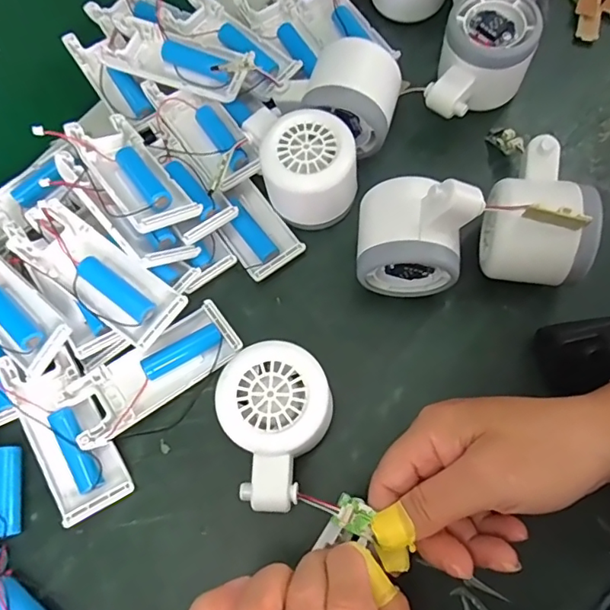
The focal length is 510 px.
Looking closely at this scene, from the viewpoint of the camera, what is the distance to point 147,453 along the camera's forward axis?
0.307 m

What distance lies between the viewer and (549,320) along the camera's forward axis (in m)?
0.314

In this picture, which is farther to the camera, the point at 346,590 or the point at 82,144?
the point at 82,144

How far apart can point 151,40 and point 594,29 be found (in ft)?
1.050

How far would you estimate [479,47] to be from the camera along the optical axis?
0.322 metres

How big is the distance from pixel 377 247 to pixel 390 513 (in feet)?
0.458

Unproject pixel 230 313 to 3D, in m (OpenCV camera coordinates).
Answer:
(-0.048, 0.006, 0.332)

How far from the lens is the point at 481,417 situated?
230mm

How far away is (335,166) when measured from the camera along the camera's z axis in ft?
1.000

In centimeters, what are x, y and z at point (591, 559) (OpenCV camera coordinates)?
(16.1, 14.3, 27.9)

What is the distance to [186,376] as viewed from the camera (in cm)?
31.3

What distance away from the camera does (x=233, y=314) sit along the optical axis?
0.331m

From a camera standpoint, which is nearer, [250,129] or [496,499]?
[496,499]

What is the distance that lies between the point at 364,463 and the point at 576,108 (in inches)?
11.24

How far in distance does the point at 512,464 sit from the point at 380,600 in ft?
0.280

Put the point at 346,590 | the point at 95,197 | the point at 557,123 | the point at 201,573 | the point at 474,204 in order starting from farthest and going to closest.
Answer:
the point at 557,123, the point at 95,197, the point at 201,573, the point at 474,204, the point at 346,590

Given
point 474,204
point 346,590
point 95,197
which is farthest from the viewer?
point 95,197

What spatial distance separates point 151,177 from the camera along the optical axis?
1.038 feet

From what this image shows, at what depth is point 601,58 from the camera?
370 millimetres

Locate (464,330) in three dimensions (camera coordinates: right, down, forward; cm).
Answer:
(9.9, 1.6, 31.3)

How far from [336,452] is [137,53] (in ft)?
0.992

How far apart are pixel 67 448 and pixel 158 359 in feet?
0.227
